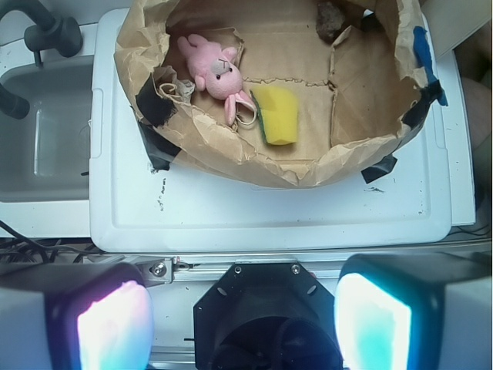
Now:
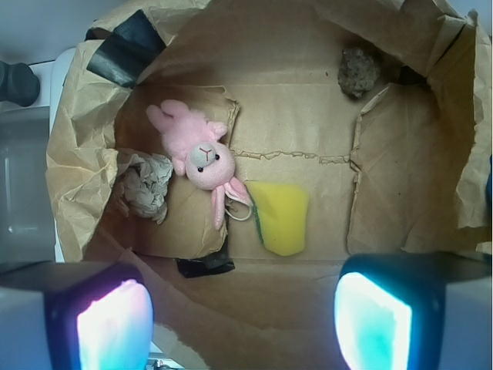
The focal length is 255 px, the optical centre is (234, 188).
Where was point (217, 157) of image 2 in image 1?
[230, 70]
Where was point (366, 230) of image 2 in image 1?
[345, 133]
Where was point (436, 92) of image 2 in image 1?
[383, 24]
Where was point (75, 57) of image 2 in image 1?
out of view
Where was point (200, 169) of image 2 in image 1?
[218, 77]
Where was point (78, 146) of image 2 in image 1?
[145, 26]
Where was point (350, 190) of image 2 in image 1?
[330, 105]
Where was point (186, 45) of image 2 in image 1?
[206, 0]
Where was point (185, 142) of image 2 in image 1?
[206, 61]
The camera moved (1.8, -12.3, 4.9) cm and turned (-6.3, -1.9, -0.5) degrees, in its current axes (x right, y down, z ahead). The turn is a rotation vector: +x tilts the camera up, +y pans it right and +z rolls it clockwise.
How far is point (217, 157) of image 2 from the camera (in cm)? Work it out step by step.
Match in image 1: (230, 70)
Lens distortion: small
Without the rotation = (230, 70) rotated by (6.3, 1.9, 0.5) degrees = (240, 34)
Parallax in y = 34 - 157 = -123 px
Pixels from centre = 34 - 188 = -154 px
Depth = (focal length * move down - pixels from centre * move ahead) / parallax = (255 * (-12.3) - (-154) * 4.9) / (-123) = (-3136.5 - (-754.6)) / (-123) = -2381.9 / (-123) = 19.4 cm
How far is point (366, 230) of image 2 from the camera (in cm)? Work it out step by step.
Match in image 1: (345, 133)
Lens distortion: small
Without the rotation = (345, 133) rotated by (6.3, 1.9, 0.5) degrees = (359, 103)
Parallax in y = 103 - 230 = -127 px
Pixels from centre = 103 - 188 = -85 px
Depth = (focal length * move down - pixels from centre * move ahead) / parallax = (255 * (-12.3) - (-85) * 4.9) / (-127) = (-3136.5 - (-416.5)) / (-127) = -2720 / (-127) = 21.4 cm
